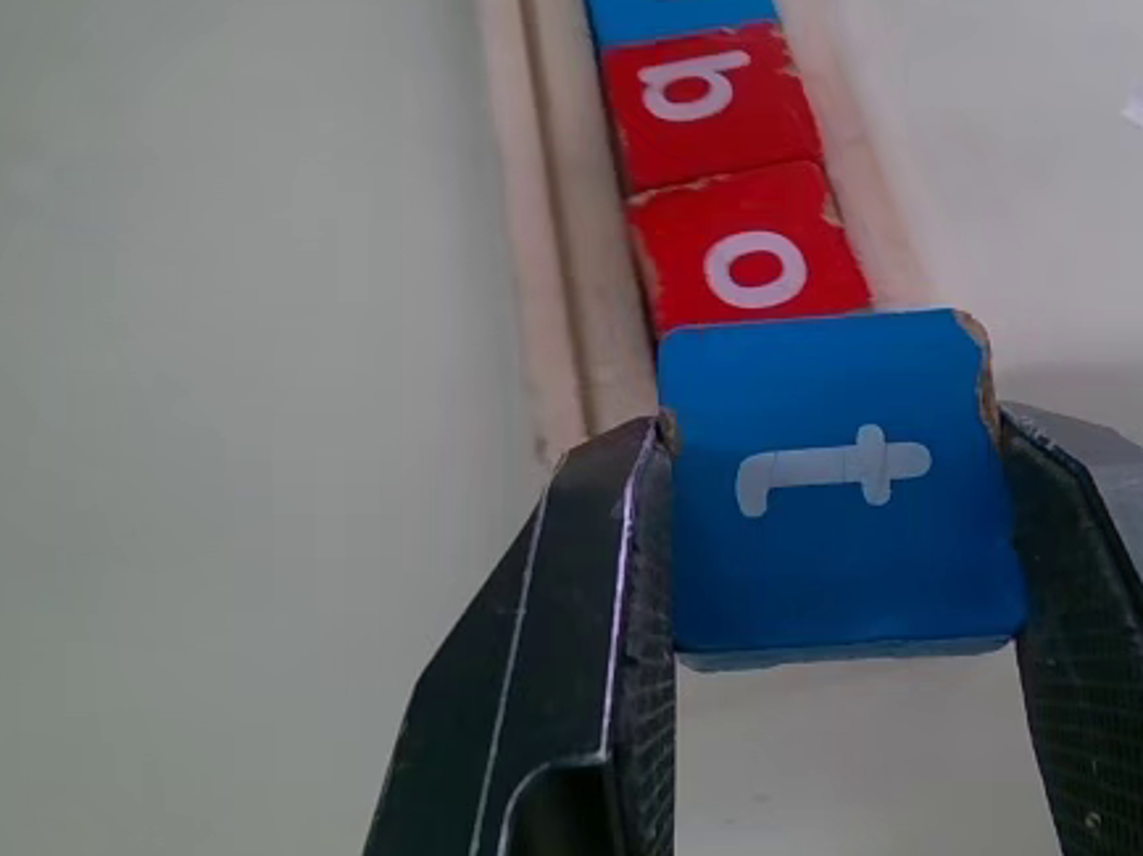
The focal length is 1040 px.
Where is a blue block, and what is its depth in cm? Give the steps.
Pixel: (841, 496)
Opposite edges: (674, 499), (1003, 476)
Size in the image = √((1003 − 674)² + (499 − 476)²) = 330 px
Real size ≈ 2.9 cm
Depth = focal length × real size / size in the image = 1040 × 2.9 / 330 = 9.1 cm
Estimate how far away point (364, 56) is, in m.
0.183
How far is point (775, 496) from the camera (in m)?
0.093
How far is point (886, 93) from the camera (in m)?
0.183
